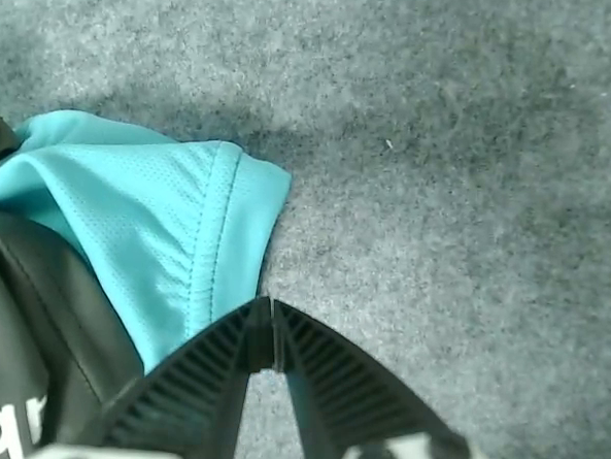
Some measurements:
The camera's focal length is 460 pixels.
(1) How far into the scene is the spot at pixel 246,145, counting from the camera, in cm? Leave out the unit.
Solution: 17.6
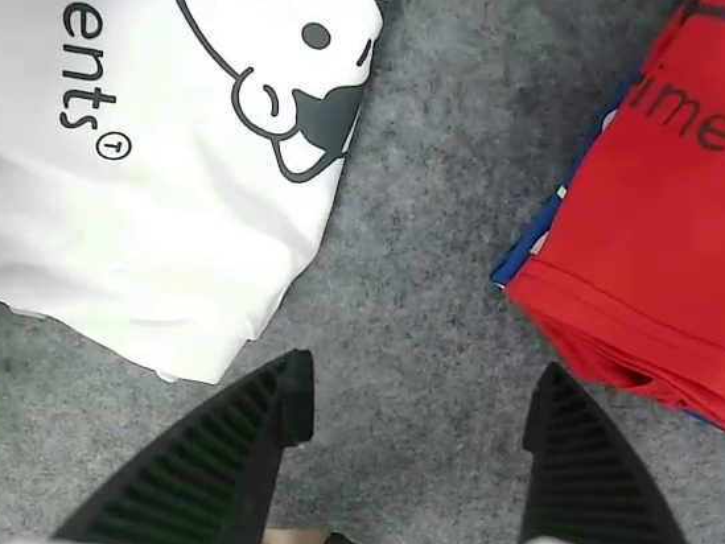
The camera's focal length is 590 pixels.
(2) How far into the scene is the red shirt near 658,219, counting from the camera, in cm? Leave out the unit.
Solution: 20.8
